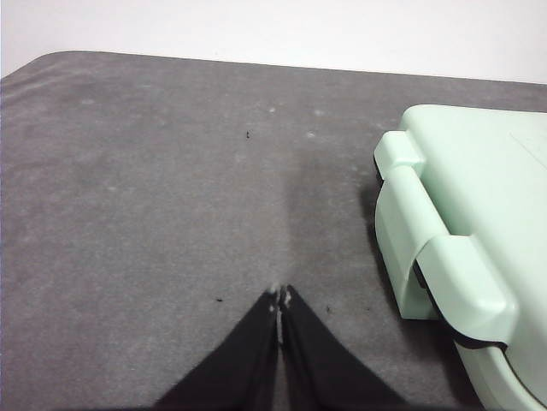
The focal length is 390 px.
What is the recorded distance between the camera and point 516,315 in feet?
0.554

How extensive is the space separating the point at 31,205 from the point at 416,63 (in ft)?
2.021

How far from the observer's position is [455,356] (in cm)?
23.5

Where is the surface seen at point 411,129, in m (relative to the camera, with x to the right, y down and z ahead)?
(0.102, -0.059, 0.302)

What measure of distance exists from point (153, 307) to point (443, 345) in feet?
0.601

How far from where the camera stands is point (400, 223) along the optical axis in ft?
0.795

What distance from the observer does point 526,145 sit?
27.4cm

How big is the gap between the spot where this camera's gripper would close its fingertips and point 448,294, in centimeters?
10.2

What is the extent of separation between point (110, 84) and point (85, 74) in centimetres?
5.9

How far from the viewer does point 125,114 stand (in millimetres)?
472

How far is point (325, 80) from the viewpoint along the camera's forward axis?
630 millimetres

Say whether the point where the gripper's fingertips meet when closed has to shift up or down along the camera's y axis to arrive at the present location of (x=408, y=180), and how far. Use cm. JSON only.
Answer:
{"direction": "up", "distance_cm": 4.7}

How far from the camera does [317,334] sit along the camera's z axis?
8.9 centimetres

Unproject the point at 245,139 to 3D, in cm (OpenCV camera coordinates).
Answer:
(-3.9, -7.7, 44.5)

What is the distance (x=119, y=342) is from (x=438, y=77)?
2.171 ft

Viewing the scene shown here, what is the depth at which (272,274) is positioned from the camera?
0.919 feet

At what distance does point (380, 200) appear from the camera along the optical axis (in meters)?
0.285

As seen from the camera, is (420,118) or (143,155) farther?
(143,155)

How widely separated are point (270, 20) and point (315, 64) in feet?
0.342

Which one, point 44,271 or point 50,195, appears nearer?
point 44,271

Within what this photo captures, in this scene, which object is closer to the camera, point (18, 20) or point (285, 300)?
point (285, 300)

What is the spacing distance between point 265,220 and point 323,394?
10.32 inches

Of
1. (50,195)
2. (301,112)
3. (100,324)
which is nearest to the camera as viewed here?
(100,324)

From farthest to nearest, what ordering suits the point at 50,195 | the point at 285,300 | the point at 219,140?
the point at 219,140, the point at 50,195, the point at 285,300

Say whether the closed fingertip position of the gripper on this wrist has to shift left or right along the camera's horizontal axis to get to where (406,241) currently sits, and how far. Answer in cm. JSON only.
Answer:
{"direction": "right", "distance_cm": 7.4}

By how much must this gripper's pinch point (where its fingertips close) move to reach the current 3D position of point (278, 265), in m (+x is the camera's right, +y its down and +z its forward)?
(-0.002, 0.014, 0.165)

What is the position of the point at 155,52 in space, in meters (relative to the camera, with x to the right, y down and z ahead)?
(-0.208, -0.258, 0.656)
